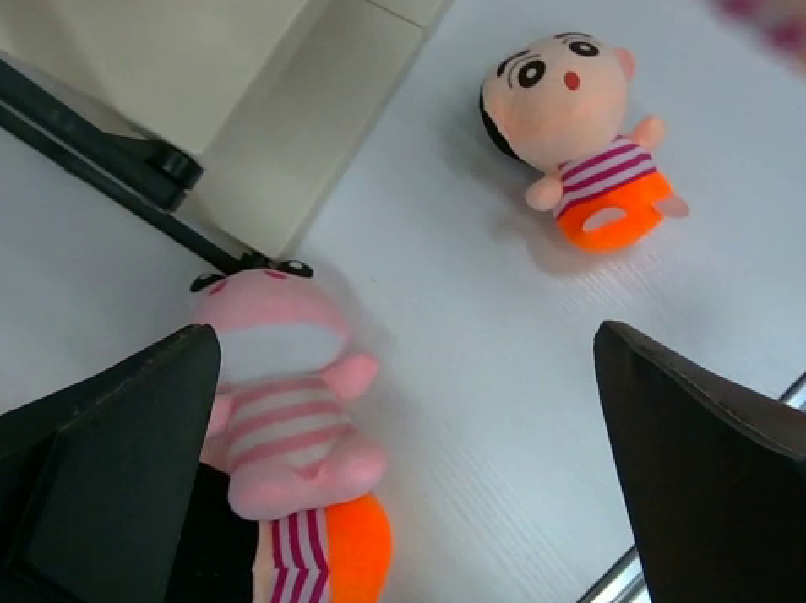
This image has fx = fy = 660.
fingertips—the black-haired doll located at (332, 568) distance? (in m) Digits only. 0.312
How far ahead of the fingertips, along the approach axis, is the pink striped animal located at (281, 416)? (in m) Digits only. 0.105
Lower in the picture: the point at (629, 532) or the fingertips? the point at (629, 532)
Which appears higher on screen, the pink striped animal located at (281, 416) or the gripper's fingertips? the gripper's fingertips
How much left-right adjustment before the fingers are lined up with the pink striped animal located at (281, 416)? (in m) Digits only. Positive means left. +0.075
